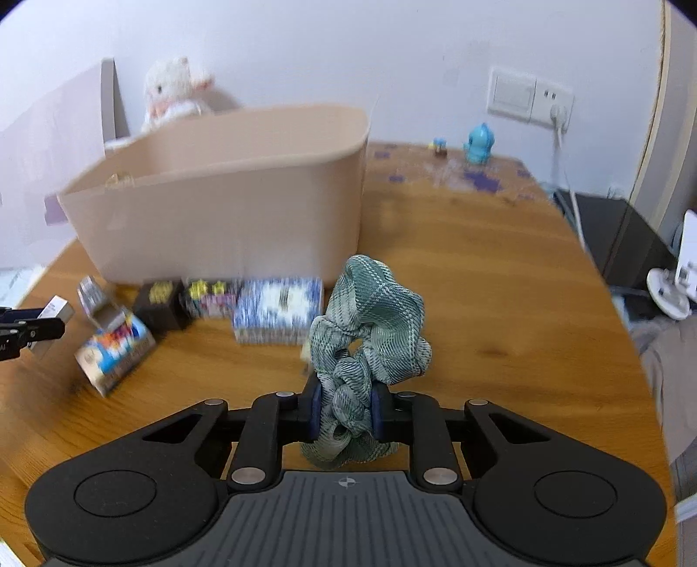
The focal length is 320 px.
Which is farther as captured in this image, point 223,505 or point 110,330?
point 110,330

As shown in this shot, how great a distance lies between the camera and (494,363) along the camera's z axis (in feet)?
0.717

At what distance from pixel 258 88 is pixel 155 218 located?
466 millimetres

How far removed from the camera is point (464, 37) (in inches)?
15.31

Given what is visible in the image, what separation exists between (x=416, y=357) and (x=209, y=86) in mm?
586

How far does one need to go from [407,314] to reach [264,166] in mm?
133

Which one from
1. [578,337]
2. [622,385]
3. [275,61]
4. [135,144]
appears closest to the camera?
[622,385]

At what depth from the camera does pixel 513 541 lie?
3.7cm

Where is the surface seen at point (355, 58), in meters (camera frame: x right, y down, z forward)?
(0.016, -0.438, 0.453)

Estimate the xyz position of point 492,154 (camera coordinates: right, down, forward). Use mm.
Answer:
(282, -296, 536)

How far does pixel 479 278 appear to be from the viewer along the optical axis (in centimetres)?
28.4

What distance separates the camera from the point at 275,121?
1.095ft

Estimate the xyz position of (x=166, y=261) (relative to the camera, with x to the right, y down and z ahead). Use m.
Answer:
(-0.151, -0.038, 0.244)

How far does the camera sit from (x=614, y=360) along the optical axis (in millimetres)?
209

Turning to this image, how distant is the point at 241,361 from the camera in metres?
0.227

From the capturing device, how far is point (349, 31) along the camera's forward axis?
416 mm

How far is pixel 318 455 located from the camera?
125mm

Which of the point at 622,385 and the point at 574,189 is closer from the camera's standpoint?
the point at 622,385

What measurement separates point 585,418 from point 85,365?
1.243ft

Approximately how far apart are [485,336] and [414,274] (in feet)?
0.281

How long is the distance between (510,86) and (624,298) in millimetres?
408

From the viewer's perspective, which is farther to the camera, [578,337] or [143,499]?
[578,337]

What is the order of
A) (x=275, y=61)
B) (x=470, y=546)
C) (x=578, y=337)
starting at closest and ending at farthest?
(x=470, y=546) → (x=578, y=337) → (x=275, y=61)
